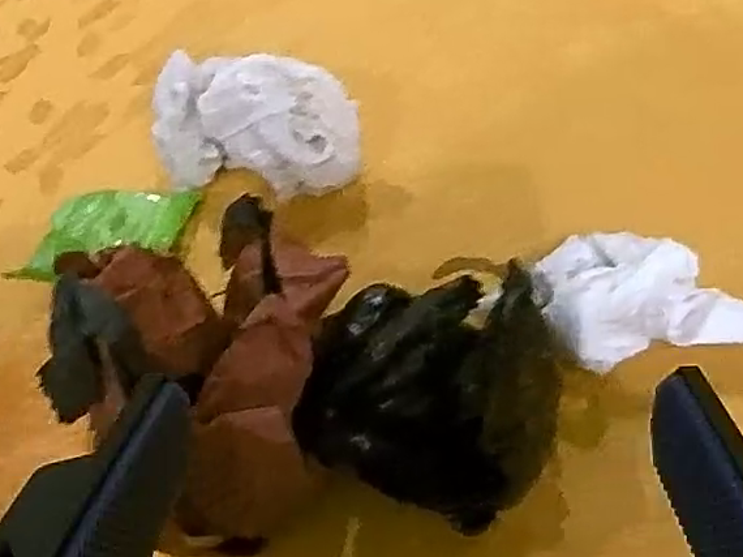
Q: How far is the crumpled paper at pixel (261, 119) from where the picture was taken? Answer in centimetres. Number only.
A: 26.1
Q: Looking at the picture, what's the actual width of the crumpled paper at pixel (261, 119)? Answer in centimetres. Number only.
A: 4.0
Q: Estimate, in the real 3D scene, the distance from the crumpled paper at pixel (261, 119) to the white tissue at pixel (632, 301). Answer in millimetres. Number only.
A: 134
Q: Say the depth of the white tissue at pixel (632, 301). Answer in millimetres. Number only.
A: 198
